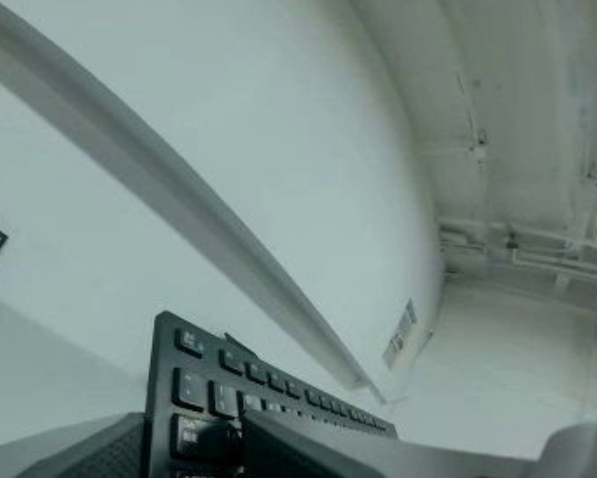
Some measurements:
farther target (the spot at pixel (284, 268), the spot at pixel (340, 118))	spot at pixel (340, 118)
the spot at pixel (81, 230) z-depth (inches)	24.7
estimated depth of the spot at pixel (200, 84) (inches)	30.2
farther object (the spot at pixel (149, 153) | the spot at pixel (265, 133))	spot at pixel (265, 133)
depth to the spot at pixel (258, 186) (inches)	37.5
